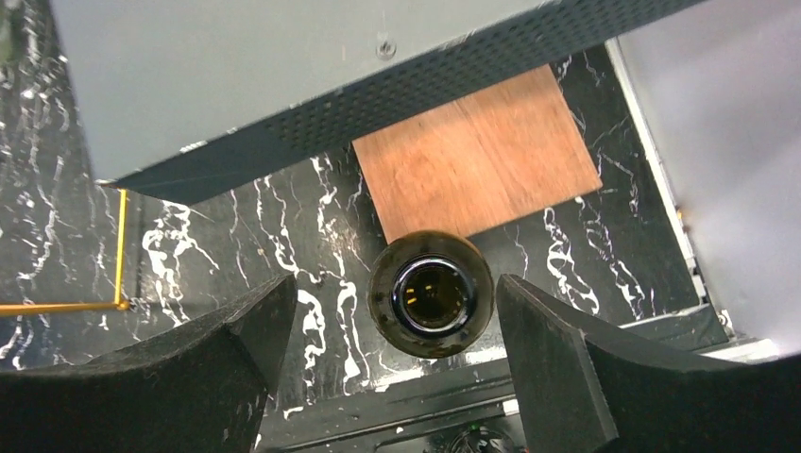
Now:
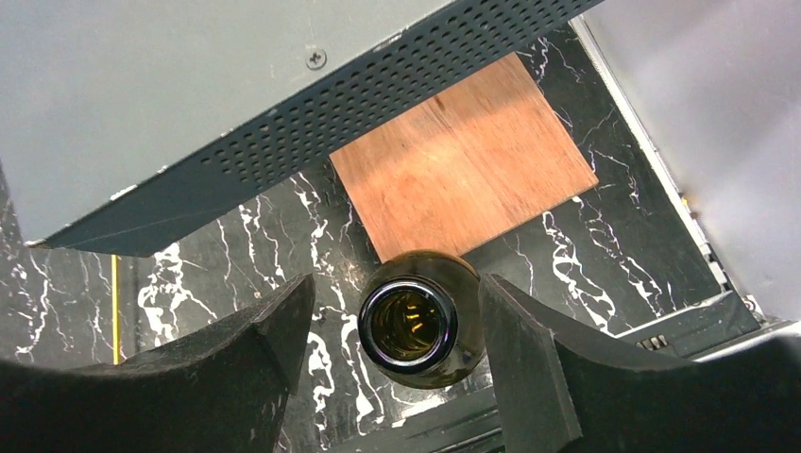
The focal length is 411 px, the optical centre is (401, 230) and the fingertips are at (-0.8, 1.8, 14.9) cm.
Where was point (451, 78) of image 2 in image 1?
[497, 78]
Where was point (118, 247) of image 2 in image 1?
[170, 194]
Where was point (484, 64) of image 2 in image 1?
[528, 68]
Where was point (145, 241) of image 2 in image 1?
[195, 192]
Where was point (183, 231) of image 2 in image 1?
[229, 187]
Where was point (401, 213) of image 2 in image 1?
[410, 191]
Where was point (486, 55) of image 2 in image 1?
[533, 61]
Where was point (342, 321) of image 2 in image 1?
[340, 287]
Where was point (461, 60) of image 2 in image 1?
[510, 63]
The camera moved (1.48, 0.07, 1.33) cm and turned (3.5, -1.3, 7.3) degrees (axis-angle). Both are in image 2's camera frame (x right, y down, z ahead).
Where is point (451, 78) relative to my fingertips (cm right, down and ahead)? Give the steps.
Match in image 1: (497, 78)
Lens distortion: small
With the camera's turn undone = (497, 78) rotated by (-3.5, 1.3, -7.3) degrees = (486, 94)
Parallax in x = 486 - 451 = 35 px
Pixels from centre = 486 - 401 = 85 px
Depth = (focal length × move right - pixels from centre × move ahead) / parallax = (411 × 1.48 - 85 × 1.33) / 35 = (608.28 - 113.05) / 35 = 495.23 / 35 = 14.1 cm
Right of the camera = (x - centre x) × depth / focal length = (451 - 401) × 14.1 / 411 = 1.7 cm
Down from the camera = (y - centre y) × depth / focal length = (78 - 230) × 14.1 / 411 = -5.2 cm
From the fingertips = (right, down, depth) - fingertips = (1.7, -5.2, 14.1) - (-0.8, 1.8, 14.9) = (2.5, -7.0, -0.8) cm
Between the fingers? no
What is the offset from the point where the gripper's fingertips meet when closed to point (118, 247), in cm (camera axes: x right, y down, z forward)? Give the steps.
Match in image 1: (170, 194)
Lens distortion: small
With the camera's turn undone = (170, 194) rotated by (-3.5, 1.3, -7.3) degrees = (181, 248)
Parallax in x = 181 - 118 = 63 px
Pixels from centre = 181 - 401 = -220 px
Depth = (focal length × move right - pixels from centre × move ahead) / parallax = (411 × 1.48 - (-220) × 1.33) / 63 = (608.28 - (-292.6)) / 63 = 900.88 / 63 = 14.3 cm
Right of the camera ≈ -10.0 cm
Down from the camera ≈ 0.6 cm
From the fingertips = (right, down, depth) - fingertips = (-10.0, 0.6, 14.3) - (-0.8, 1.8, 14.9) = (-9.2, -1.2, -0.6) cm
Between the fingers? no
